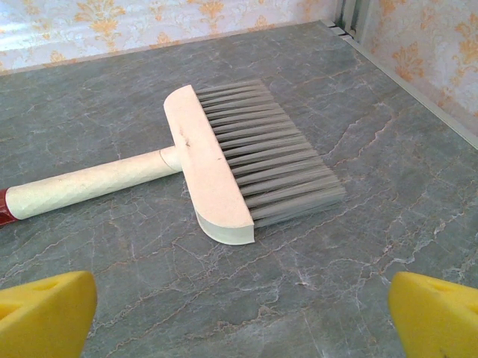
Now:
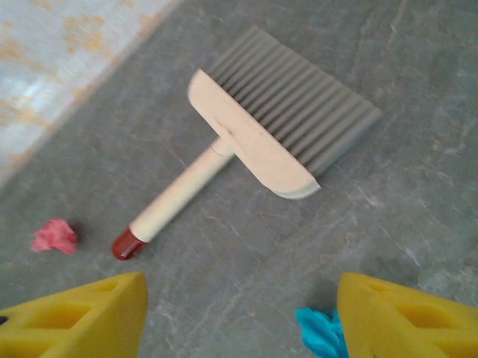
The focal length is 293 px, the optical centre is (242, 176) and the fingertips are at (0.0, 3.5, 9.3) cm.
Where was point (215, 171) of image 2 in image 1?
[149, 176]
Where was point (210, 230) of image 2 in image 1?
[104, 239]
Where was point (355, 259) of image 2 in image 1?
[259, 342]
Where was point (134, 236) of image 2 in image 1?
[4, 203]
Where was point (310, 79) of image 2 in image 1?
[289, 137]
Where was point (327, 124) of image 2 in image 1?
[288, 181]
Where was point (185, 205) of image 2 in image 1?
[92, 197]
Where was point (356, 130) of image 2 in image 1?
[315, 199]
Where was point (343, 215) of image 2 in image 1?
[266, 284]
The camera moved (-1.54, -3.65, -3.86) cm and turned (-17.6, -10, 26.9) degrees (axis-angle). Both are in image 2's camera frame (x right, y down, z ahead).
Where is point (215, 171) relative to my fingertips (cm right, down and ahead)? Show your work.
Match in image 1: (149, 176)
Lens distortion: small
Without the rotation = (149, 176) rotated by (17.6, 10, -26.9) degrees = (189, 119)
Parallax in y = 119 - 171 = -52 px
Pixels from centre = 119 - 176 = -57 px
Depth = (focal length * move down - pixels from centre * move ahead) / parallax = (293 * (-3.65) - (-57) * (-3.86)) / (-52) = (-1069.45 - 220.02) / (-52) = -1289.47 / (-52) = 24.8 cm
Right of the camera = (x - centre x) * depth / focal length = (215 - 242) * 24.8 / 293 = -2.3 cm
Down from the camera = (y - centre y) * depth / focal length = (171 - 176) * 24.8 / 293 = -0.4 cm
Offset = (right, down, depth) - fingertips = (-2.3, -0.4, 24.8) - (0.0, 3.5, 9.3) = (-2.3, -3.9, 15.5) cm
Is that point where the fingertips would close? no
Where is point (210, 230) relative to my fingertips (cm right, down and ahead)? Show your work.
Match in image 1: (104, 239)
Lens distortion: small
Without the rotation = (104, 239) rotated by (17.6, 10, -26.9) degrees = (184, 189)
Parallax in y = 189 - 230 = -41 px
Pixels from centre = 189 - 176 = 13 px
Depth = (focal length * move down - pixels from centre * move ahead) / parallax = (293 * (-3.65) - 13 * (-3.86)) / (-41) = (-1069.45 - (-50.18)) / (-41) = -1019.27 / (-41) = 24.9 cm
Right of the camera = (x - centre x) * depth / focal length = (210 - 242) * 24.9 / 293 = -2.7 cm
Down from the camera = (y - centre y) * depth / focal length = (230 - 176) * 24.9 / 293 = 4.6 cm
Offset = (right, down, depth) - fingertips = (-2.7, 4.6, 24.9) - (0.0, 3.5, 9.3) = (-2.7, 1.1, 15.6) cm
Is that point where the fingertips would close? no
